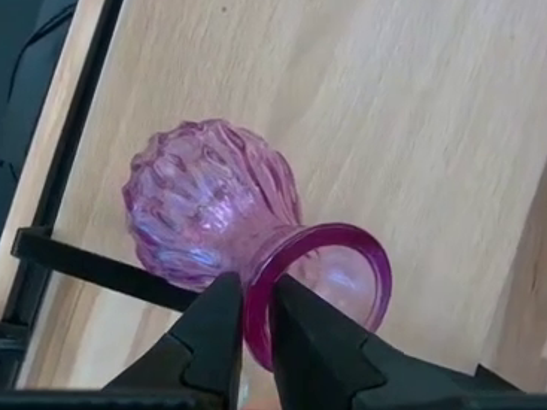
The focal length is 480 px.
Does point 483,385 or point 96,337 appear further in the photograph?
point 96,337

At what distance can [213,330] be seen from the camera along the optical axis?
7.5 centimetres

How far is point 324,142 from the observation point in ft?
0.695

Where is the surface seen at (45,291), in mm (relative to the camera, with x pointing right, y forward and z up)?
(-171, 344, -65)

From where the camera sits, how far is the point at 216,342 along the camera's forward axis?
0.233 feet

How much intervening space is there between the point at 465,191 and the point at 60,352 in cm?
29.9

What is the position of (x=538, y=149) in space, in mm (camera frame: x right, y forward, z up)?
(112, 220, 23)

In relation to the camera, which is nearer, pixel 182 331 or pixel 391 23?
pixel 182 331

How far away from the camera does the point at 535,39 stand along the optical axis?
0.219m

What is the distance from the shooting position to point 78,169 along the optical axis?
0.202 meters

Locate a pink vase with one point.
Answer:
(212, 207)

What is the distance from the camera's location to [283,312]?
87mm

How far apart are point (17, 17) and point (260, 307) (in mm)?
1267

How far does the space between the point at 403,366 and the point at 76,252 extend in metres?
0.140

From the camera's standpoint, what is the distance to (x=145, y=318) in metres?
0.352

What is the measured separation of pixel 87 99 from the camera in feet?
1.096

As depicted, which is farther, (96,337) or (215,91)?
(96,337)

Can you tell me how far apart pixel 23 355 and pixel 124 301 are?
85mm
